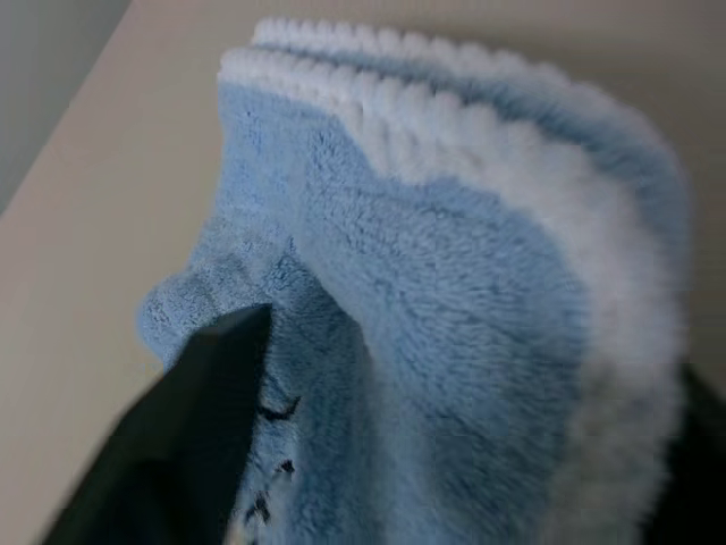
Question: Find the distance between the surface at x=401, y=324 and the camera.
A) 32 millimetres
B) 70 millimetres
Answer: B) 70 millimetres

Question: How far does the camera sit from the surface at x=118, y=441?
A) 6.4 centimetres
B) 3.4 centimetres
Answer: A) 6.4 centimetres

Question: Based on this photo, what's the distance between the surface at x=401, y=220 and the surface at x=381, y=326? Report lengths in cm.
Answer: 1.8 centimetres

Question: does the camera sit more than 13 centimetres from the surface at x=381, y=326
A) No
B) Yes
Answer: A) No

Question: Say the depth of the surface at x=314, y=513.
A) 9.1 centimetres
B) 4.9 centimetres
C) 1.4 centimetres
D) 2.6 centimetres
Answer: A) 9.1 centimetres

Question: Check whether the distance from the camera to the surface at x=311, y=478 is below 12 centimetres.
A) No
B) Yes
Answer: B) Yes

